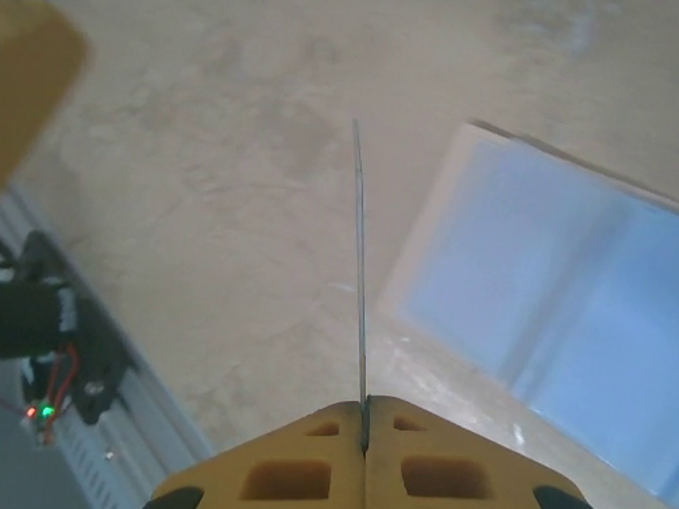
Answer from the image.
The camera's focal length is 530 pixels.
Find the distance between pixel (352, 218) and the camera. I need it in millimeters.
293mm
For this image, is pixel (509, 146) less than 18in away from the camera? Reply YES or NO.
YES
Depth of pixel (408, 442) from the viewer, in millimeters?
75mm
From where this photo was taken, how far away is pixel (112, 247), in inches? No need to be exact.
17in
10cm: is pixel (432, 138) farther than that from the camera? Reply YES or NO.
YES
